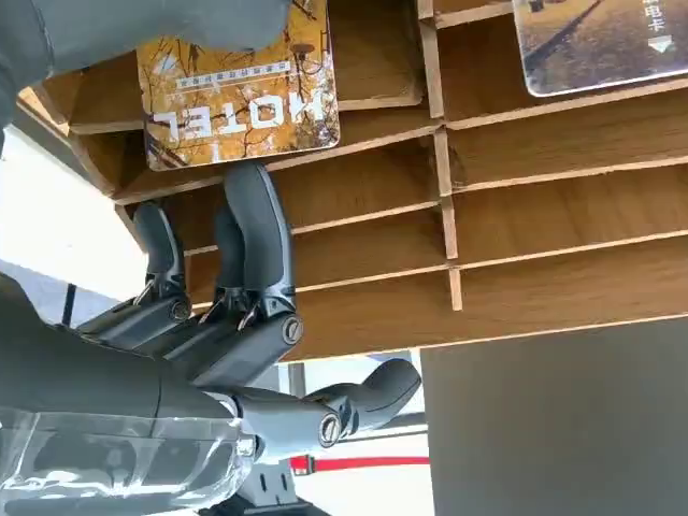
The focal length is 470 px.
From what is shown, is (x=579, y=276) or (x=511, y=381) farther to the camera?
(x=511, y=381)

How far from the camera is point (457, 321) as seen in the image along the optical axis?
18.4 centimetres

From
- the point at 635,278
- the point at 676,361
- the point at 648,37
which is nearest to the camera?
the point at 648,37

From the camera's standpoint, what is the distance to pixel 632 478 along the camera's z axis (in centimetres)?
22.1

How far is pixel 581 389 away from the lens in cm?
25.0

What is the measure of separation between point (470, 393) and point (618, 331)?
0.278 feet

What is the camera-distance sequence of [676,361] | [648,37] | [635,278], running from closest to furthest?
[648,37]
[635,278]
[676,361]

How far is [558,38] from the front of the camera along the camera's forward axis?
0.300ft

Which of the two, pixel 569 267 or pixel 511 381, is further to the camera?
pixel 511 381

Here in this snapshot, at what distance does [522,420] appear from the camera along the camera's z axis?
0.828 feet

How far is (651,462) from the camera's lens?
8.73 inches

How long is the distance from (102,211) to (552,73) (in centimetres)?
26.6

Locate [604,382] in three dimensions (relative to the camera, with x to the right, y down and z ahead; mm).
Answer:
(133, 64, 248)

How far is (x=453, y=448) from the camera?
257mm

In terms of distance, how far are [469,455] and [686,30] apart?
0.219 m

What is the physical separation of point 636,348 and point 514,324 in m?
0.114

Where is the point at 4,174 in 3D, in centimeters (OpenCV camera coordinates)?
(-18.6, -4.6, 23.9)

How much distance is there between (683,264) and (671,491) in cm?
11.0

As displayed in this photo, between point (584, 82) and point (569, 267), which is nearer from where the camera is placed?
point (584, 82)

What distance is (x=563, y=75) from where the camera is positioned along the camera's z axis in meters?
0.091

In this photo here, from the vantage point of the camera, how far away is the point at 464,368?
281 mm

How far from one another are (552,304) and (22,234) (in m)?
0.323

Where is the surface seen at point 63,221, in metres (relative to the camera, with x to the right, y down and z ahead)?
(-0.182, -0.024, 0.287)
